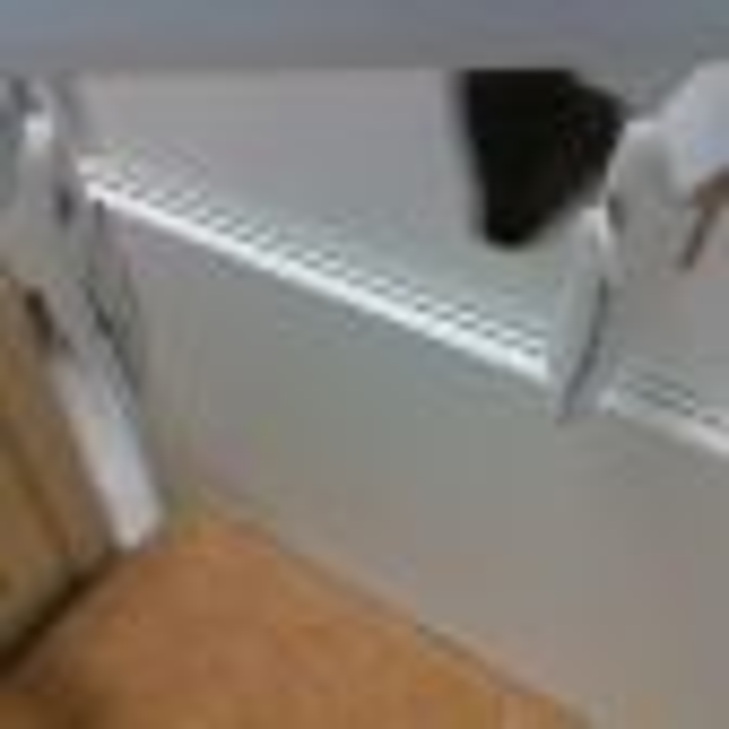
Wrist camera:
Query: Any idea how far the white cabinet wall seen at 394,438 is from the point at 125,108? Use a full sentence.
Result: As the crow flies, the white cabinet wall seen at 394,438 to the point at 125,108 is 0.211 meters.
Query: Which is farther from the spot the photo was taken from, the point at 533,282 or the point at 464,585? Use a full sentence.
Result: Ranking the point at 533,282 and the point at 464,585 by depth, the farther comes out as the point at 464,585.
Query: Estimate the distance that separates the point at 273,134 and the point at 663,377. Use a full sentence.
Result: The point at 273,134 and the point at 663,377 sit about 0.199 meters from each other.
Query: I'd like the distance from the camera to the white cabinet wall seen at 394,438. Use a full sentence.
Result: The z-distance from the camera to the white cabinet wall seen at 394,438 is 0.454 meters.
